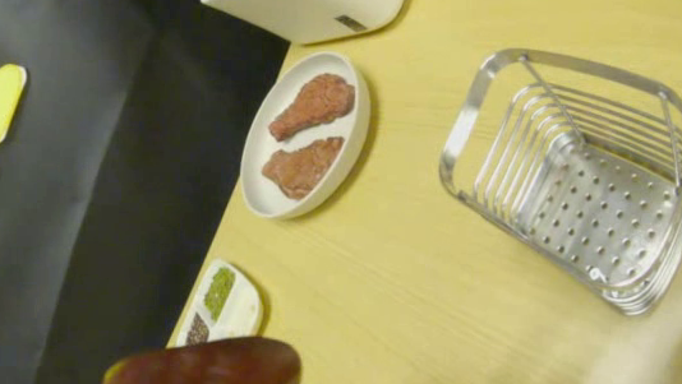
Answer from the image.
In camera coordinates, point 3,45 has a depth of 457 millimeters.
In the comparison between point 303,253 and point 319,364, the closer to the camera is point 319,364.
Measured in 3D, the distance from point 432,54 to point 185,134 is 432 millimeters.
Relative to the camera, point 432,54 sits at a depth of 345 millimeters.
